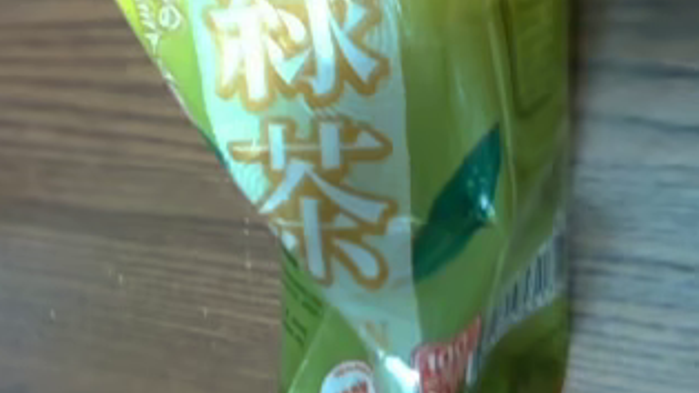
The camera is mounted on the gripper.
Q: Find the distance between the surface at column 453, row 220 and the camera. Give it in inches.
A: Around 3.5 in
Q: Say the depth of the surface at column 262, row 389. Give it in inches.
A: Around 8.3 in
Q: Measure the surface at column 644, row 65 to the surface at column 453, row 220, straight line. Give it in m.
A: Around 0.045 m
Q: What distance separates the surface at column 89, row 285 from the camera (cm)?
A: Around 21.4 cm
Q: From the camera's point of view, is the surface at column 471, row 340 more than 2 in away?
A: Yes
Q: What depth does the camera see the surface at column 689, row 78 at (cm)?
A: Around 10.8 cm
